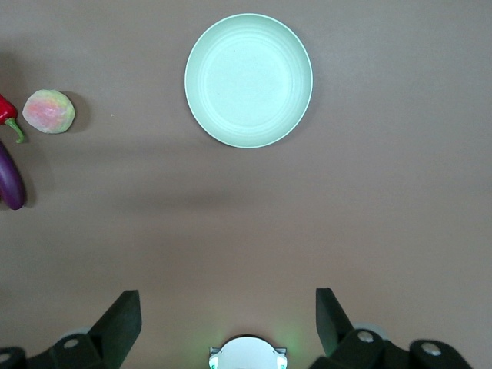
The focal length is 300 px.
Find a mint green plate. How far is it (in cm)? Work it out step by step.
Location: (248, 76)
Opposite edges: (185, 81), (312, 81)
Span in the image = 312 − 185 = 127 px
True span ≈ 22.2 cm
Depth = focal length × true span / span in the image = 300 × 22.2 / 127 = 52.4 cm
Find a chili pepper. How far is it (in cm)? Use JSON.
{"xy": [8, 109], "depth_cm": 53.9}
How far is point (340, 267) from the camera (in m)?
0.618
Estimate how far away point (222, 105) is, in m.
0.541
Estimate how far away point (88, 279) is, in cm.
64.7
